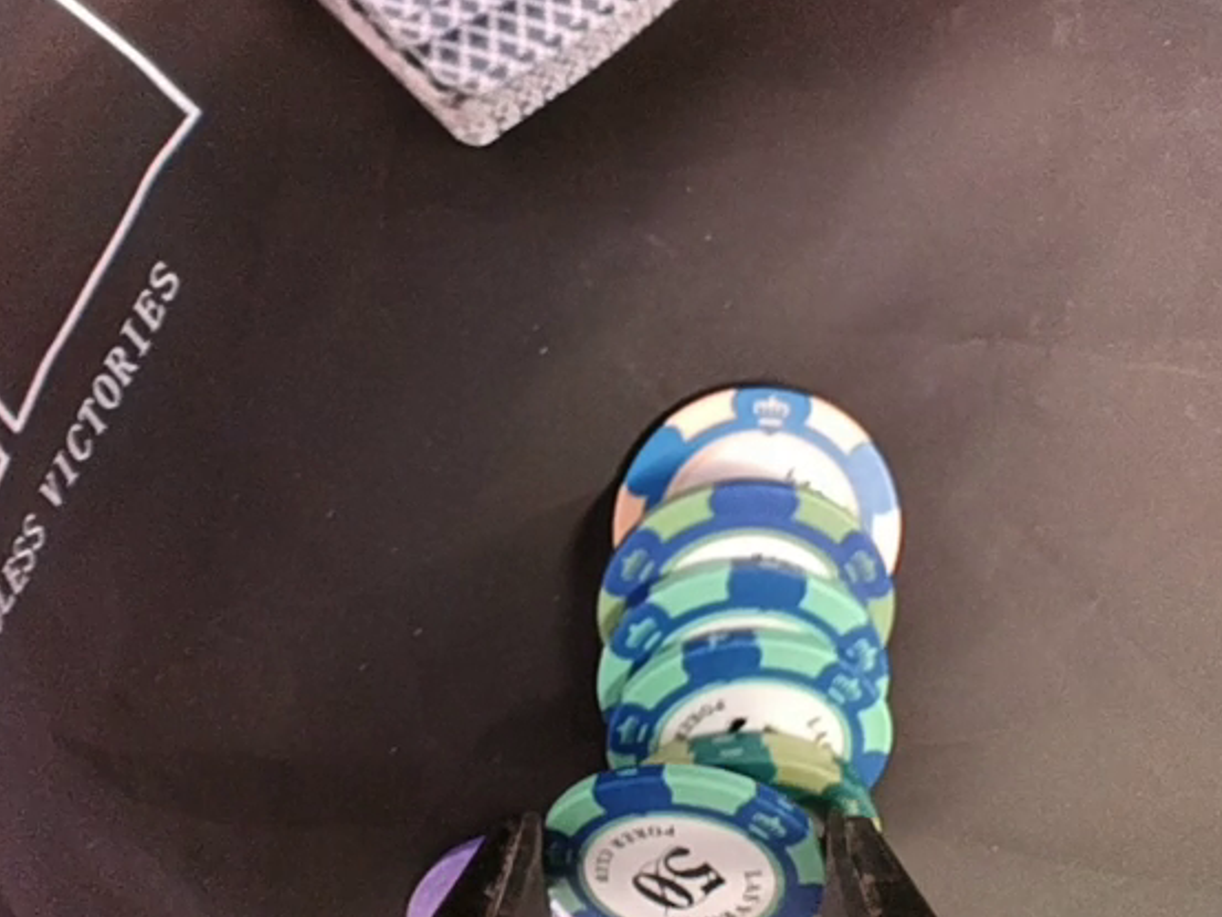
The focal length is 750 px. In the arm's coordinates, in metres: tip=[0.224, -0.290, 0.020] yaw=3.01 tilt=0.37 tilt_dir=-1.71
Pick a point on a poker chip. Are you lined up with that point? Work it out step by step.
Poker chip: at (686, 862)
Where the gripper would land: (685, 853)
Gap right in the picture ≈ 0.000 m
Gap up in the picture ≈ 0.008 m
Picture right, in the arm's axes = (cos(yaw), sin(yaw)) = (cos(3.01), sin(3.01)) = (-0.991, 0.131)
Picture up, in the arm's axes = (-sin(yaw), cos(yaw)) = (-0.131, -0.991)
Move = gap right × picture right + gap up × picture up = 0.000 × (-0.991, 0.131) + 0.008 × (-0.131, -0.991) = (-0.001, -0.008) m
Goal = tip + move = (0.224, -0.290) + (-0.001, -0.008) = (0.223, -0.298) m
Distance to move = √((-0.001)² + (-0.008)²) = 0.008 m
Lined up (within 0.02 m)? 0.008 < 0.02, so yes
